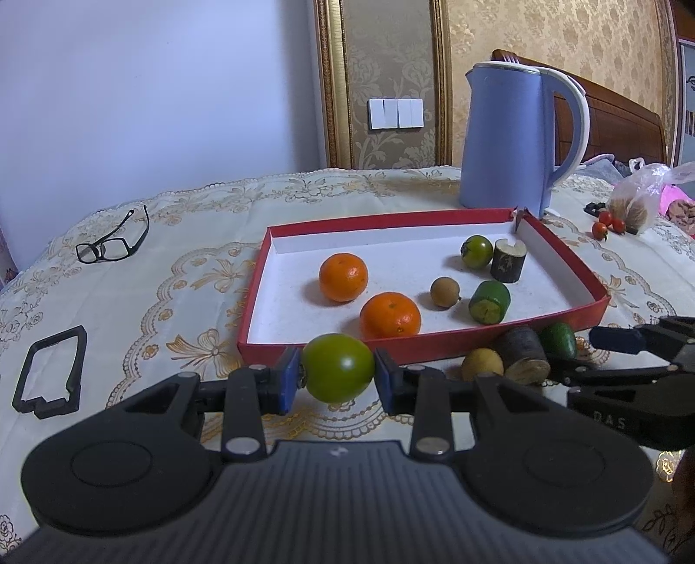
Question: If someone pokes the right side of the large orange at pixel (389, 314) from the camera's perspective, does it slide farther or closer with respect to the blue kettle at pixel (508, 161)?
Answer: farther

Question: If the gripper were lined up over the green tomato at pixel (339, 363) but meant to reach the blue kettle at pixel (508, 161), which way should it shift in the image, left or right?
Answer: right

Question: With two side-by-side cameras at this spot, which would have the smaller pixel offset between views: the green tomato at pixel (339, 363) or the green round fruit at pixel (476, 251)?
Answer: the green round fruit

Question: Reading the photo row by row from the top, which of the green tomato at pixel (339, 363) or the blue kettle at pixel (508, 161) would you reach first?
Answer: the blue kettle

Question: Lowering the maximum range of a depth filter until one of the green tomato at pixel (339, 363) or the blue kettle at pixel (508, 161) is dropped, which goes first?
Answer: the blue kettle

